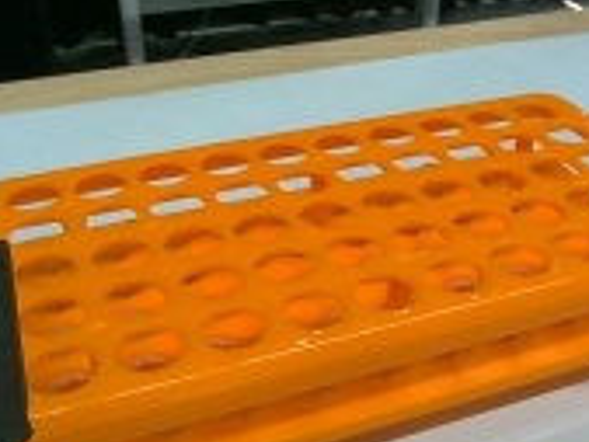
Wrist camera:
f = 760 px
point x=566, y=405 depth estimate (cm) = 24.3
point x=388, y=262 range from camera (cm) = 22.9
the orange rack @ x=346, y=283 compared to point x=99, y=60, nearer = orange rack @ x=346, y=283
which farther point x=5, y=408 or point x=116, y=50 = point x=116, y=50
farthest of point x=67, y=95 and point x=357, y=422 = point x=67, y=95
